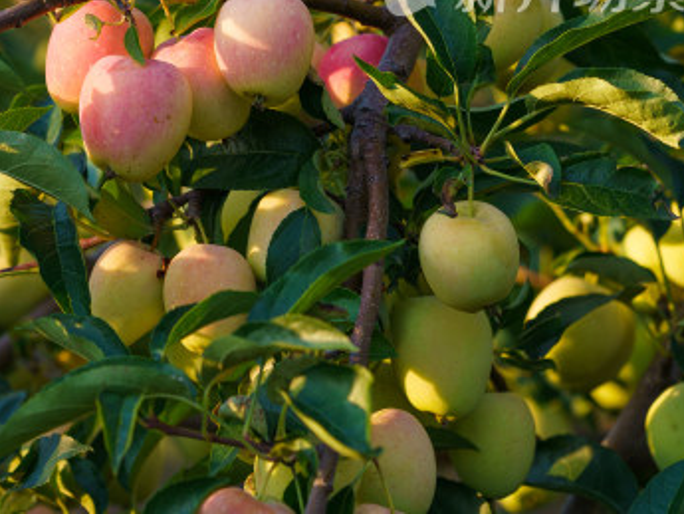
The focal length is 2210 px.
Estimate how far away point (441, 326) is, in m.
0.949
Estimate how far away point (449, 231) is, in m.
0.916
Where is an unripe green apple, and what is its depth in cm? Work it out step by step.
Position in the image: (133, 116)
Endpoints: (131, 179), (135, 62)
Apparent size = sqrt((135 - 131)**2 + (179 - 62)**2) = 117 px
Physical size ~ 5.0 cm
Depth = focal length * physical size / apparent size = 2210 * 5.0 / 117 = 94.4 cm
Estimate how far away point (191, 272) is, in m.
0.965
